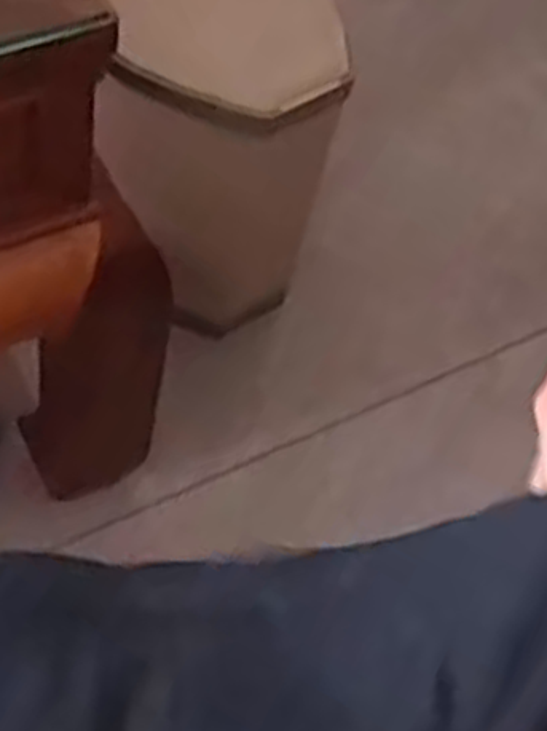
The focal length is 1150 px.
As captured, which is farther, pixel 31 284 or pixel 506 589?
pixel 31 284

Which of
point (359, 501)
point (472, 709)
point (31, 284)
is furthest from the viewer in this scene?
point (359, 501)

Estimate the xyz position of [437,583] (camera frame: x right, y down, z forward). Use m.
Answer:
(0.063, 0.083, 0.469)

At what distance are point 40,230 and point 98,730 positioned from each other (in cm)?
37.2

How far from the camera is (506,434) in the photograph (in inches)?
46.99

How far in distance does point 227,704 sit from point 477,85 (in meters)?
0.97

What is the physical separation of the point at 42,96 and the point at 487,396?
0.66 metres

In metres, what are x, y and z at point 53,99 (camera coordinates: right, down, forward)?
(-0.134, -0.162, 0.686)

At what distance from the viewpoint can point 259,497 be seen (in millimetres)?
1122

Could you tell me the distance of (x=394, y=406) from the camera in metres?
1.19

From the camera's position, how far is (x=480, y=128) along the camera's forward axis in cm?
135.3

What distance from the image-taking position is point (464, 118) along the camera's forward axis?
1.35 meters

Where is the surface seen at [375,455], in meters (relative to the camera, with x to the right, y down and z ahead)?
(0.099, 0.087, 1.170)

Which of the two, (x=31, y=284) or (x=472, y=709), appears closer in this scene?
(x=472, y=709)

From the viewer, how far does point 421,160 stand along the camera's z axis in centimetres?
140.0

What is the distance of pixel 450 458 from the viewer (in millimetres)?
1183

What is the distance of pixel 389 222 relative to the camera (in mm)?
1248

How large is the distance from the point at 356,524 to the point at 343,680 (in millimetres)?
676

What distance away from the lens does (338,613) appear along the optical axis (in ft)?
1.61

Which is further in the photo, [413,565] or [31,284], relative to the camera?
[31,284]

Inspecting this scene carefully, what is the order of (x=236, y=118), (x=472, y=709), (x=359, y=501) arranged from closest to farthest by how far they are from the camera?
(x=472, y=709)
(x=236, y=118)
(x=359, y=501)

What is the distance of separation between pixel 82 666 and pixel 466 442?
73.2cm

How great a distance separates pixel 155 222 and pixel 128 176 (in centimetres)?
6.4
